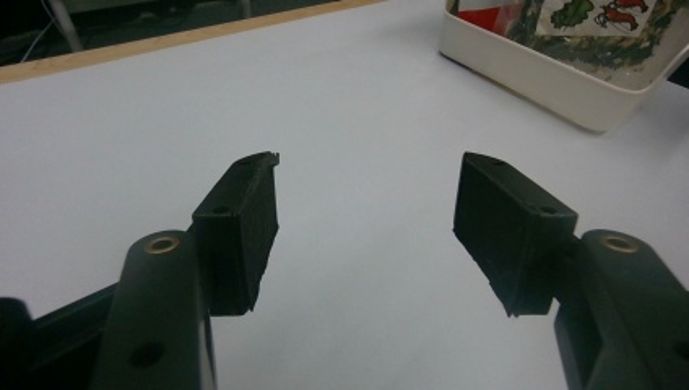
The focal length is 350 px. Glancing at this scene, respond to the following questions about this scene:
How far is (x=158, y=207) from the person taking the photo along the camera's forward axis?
0.742ft

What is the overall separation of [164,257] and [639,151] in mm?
420

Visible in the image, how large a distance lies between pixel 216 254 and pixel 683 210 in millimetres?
366

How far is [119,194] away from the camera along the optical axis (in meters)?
0.232

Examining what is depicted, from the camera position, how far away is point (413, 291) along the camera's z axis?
205 mm

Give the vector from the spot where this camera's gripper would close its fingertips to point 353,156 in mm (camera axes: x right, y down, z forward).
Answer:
(2, -26, 177)

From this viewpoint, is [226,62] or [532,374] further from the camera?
[226,62]

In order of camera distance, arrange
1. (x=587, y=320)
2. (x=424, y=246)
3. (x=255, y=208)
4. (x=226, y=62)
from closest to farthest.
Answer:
(x=587, y=320), (x=255, y=208), (x=424, y=246), (x=226, y=62)

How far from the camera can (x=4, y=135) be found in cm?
25.8

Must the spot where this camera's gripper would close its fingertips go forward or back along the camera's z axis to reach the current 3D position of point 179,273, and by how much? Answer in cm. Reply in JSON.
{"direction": "back", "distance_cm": 4.2}

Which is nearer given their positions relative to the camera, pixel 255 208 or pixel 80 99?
pixel 255 208

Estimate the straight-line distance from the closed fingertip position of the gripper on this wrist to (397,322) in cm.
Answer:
11.4

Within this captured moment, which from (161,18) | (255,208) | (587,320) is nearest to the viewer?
(587,320)

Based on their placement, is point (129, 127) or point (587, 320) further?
point (129, 127)

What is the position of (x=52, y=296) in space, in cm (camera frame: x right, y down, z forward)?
(-15.1, 5.2, 18.1)

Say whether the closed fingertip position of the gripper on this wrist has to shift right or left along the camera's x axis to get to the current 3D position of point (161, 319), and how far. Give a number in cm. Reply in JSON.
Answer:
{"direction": "left", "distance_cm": 3.4}

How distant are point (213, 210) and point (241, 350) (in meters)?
0.119

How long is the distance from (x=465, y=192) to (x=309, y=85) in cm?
28.4

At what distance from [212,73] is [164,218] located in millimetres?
188

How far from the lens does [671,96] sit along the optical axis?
0.429m

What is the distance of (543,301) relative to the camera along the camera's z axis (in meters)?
0.081

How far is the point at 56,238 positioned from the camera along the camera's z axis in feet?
0.671

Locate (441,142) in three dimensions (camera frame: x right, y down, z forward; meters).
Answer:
(0.085, -0.047, 0.312)

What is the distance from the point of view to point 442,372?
17.5 cm

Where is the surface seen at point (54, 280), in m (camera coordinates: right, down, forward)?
(-0.155, 0.045, 0.186)

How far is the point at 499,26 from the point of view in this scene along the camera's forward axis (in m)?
0.386

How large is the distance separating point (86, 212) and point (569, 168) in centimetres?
37.0
